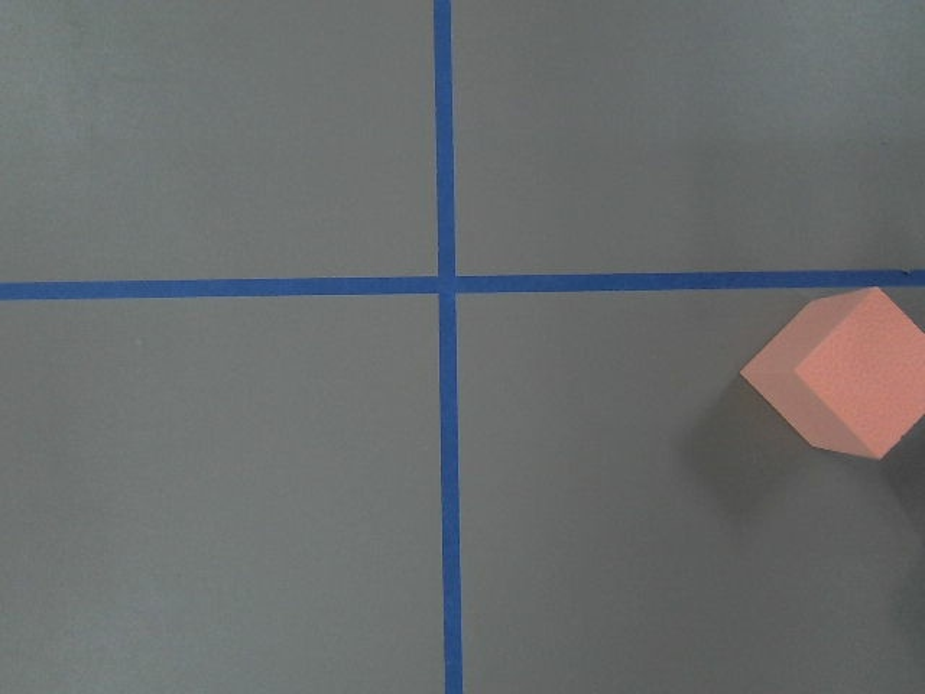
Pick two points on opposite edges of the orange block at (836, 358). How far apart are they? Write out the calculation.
Real size: about 8.3 cm
Endpoints: (794, 316), (908, 430)
Size in pixels = sqrt((908 - 794)^2 + (430 - 316)^2) = 161 px
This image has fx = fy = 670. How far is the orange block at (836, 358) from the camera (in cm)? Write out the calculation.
Distance from the camera = focal length * real size / size in pixels = 670 * 8.3 / 161 = 34.5 cm
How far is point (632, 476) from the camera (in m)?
0.383
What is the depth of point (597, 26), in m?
0.390
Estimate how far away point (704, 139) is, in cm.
38.9
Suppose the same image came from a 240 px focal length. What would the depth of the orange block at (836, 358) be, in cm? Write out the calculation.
Distance from the camera = focal length * real size / size in pixels = 240 * 8.3 / 161 = 12.4 cm
